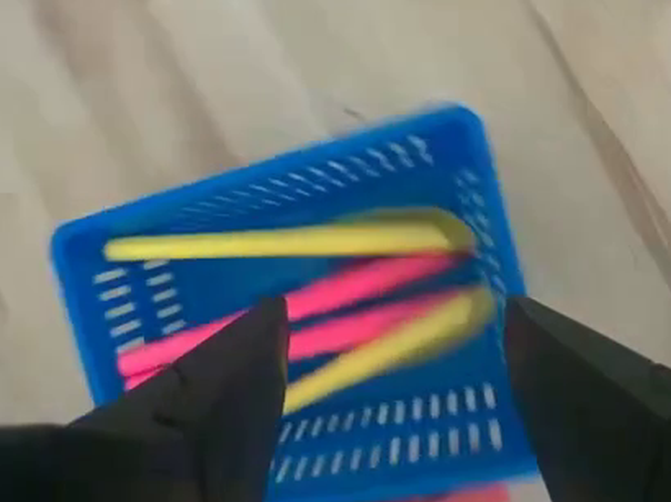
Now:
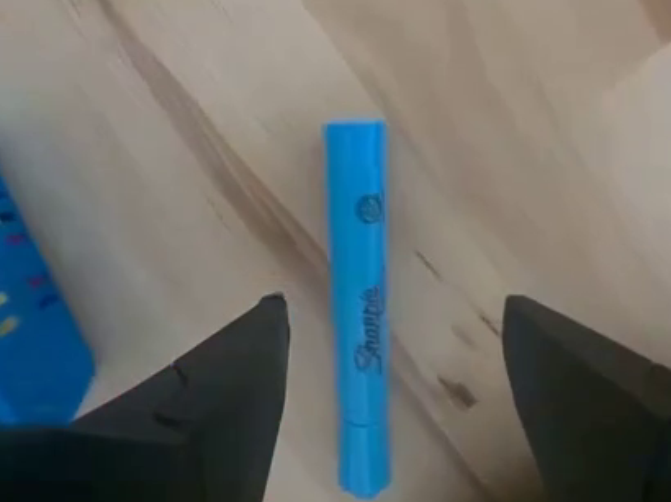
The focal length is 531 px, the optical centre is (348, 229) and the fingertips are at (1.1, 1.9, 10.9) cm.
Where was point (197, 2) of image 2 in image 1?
[651, 83]
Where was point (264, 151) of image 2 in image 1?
out of view
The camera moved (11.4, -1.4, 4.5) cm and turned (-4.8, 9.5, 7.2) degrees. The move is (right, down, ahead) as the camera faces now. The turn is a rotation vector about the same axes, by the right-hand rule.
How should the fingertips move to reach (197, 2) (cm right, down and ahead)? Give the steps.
In image 1: (651, 83)
Lens distortion: small
Without the rotation = (651, 83) rotated by (4.8, -9.5, -7.2) degrees = (529, 16)
Disparity in x = 529 - 197 = 332 px
Pixels from centre = 529 - 348 = 181 px
Depth = (focal length * move right - pixels from centre * move ahead) / disparity = (531 * 11.4 - 181 * 4.5) / 332 = (6053.4 - 814.5) / 332 = 5238.9 / 332 = 15.8 cm
Right of the camera = (x - centre x) * depth / focal length = (197 - 348) * 15.8 / 531 = -4.5 cm
Down from the camera = (y - centre y) * depth / focal length = (2 - 229) * 15.8 / 531 = -6.8 cm
Offset = (right, down, depth) - fingertips = (-4.5, -6.8, 15.8) - (1.1, 1.9, 10.9) = (-5.6, -8.7, 4.9) cm
Would closing now pinch that exact spot? no
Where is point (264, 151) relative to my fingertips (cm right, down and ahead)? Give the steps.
In image 1: out of view, so can't triangulate
Depth by eye: about 16.4 cm
Right of the camera = (x - centre x) * depth / focal length = (264 - 348) * 16.4 / 531 = -2.6 cm
Down from the camera = (y - centre y) * depth / focal length = (151 - 229) * 16.4 / 531 = -2.4 cm
Offset = (right, down, depth) - fingertips = (-2.6, -2.4, 16.4) - (1.1, 1.9, 10.9) = (-3.7, -4.3, 5.5) cm
Would closing now pinch that exact spot? no
